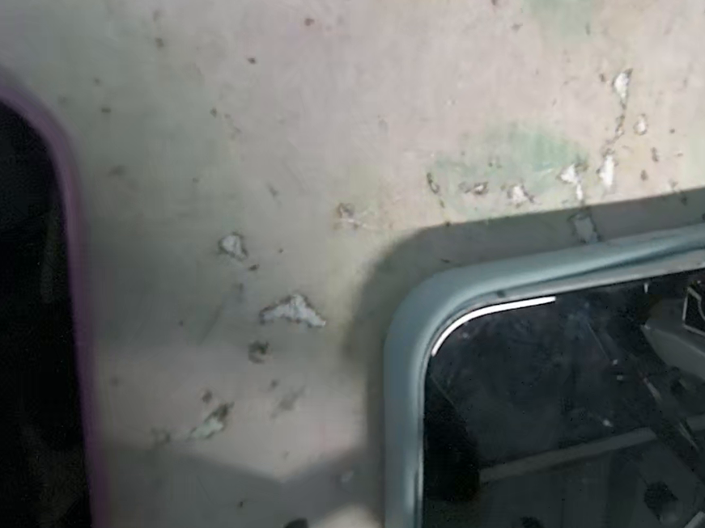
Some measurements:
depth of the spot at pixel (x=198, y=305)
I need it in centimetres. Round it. about 9 cm
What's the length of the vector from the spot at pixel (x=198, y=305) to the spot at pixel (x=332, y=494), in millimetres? about 43 mm
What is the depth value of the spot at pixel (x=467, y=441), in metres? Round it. about 0.10 m
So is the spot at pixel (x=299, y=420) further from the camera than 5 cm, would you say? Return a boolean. true
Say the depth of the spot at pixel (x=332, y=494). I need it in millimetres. about 104 mm
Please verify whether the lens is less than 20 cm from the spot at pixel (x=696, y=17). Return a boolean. true
